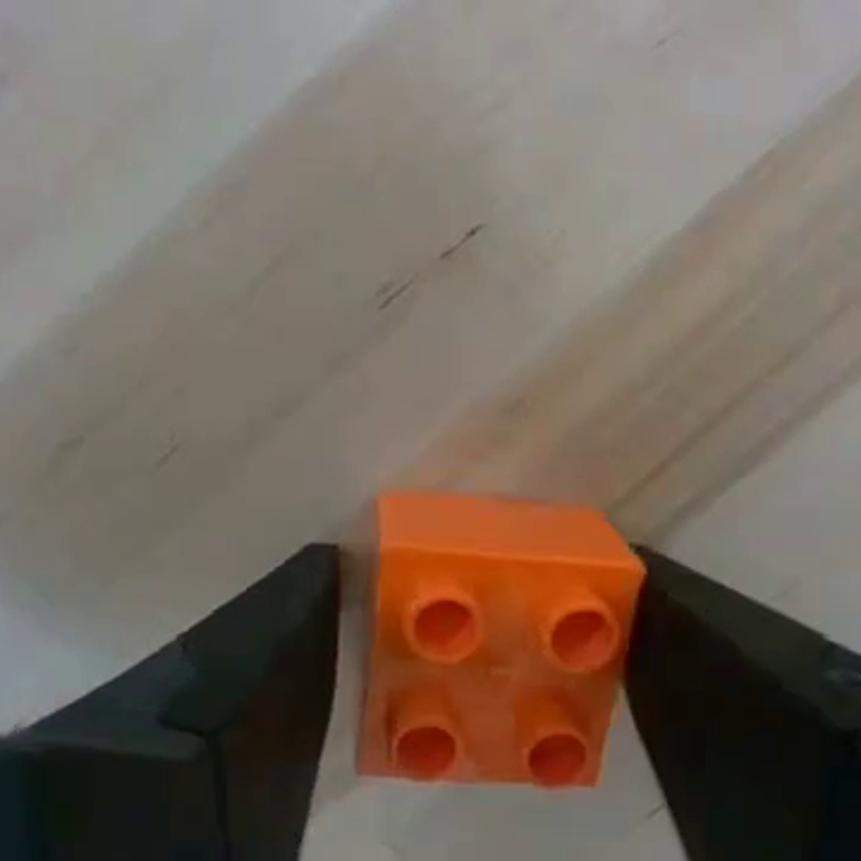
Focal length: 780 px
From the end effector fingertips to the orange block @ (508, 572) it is 1.1 inches.
